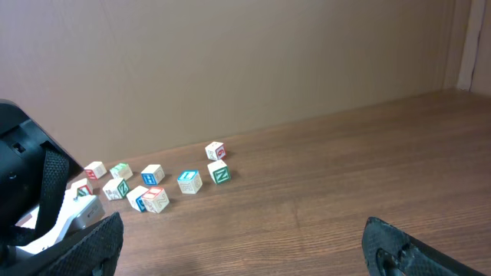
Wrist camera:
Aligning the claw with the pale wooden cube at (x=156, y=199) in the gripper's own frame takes 146 millimetres to the left and 194 millimetres down.
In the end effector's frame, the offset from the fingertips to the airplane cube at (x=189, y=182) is 95 millimetres to the left, 182 millimetres down and 291 millimetres forward.
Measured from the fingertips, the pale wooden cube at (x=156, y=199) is 355 millimetres away.
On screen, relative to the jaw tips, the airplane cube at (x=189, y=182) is higher.
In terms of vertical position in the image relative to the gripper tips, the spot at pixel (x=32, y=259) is further down.
